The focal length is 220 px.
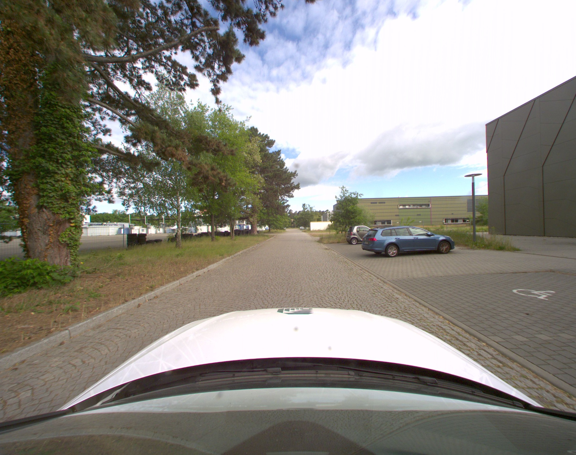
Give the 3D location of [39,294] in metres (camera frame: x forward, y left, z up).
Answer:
(4.30, 5.04, -1.34)

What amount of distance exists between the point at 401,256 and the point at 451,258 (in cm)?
199

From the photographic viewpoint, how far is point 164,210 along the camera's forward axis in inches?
567

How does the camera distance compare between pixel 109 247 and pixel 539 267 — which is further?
pixel 109 247

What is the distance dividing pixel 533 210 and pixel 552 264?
514 inches

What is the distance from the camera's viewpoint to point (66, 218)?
4948mm

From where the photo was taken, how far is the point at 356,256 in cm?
1141

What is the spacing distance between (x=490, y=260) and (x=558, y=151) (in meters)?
13.2

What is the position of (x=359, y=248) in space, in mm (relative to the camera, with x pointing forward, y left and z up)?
(14835, -4637, -1519)

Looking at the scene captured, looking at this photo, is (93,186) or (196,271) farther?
(196,271)

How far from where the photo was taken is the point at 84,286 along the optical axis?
187 inches

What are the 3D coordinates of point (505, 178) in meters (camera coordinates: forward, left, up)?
(17.91, -17.77, 3.91)

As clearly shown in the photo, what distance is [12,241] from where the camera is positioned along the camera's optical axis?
949cm

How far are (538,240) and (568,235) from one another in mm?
3040

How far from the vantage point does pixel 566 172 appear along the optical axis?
13.9 meters

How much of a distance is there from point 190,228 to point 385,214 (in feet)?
218

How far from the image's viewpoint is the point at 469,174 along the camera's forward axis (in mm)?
12641

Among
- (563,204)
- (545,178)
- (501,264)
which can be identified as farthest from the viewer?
(545,178)

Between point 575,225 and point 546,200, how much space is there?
2.30m

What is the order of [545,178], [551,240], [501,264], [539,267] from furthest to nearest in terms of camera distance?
1. [545,178]
2. [551,240]
3. [501,264]
4. [539,267]

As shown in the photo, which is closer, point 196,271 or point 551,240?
point 196,271

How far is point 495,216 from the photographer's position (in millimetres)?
18773

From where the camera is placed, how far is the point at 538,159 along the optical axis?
15.4 m
